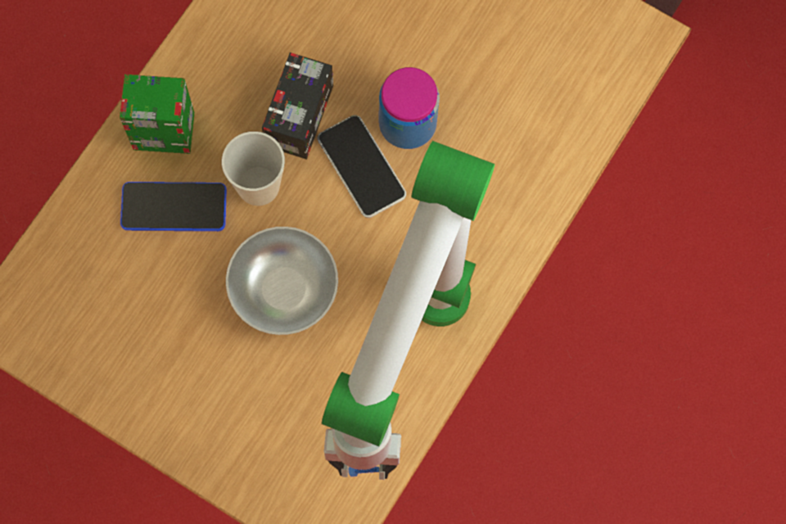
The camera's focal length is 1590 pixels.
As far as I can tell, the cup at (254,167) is 234 cm from the camera.
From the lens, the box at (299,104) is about 229 cm away.
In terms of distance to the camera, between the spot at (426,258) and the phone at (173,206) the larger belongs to the phone at (173,206).
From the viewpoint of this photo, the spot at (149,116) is 222 cm away.
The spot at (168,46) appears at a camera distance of 240 cm.
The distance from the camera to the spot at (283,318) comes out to 228 cm.
